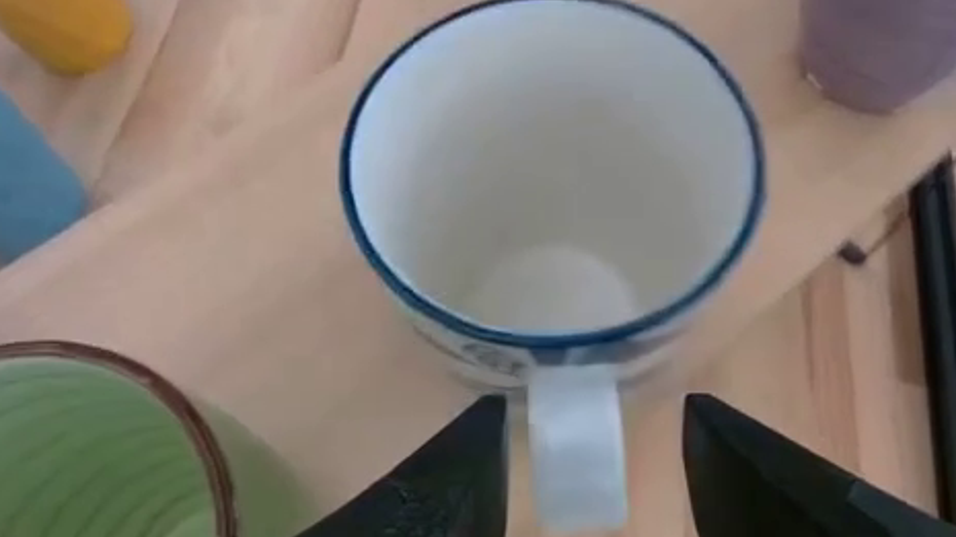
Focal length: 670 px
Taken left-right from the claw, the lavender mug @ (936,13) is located 0.11 m right.
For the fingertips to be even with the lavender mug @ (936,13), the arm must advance 0.13 m.
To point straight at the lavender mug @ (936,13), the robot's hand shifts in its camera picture up.
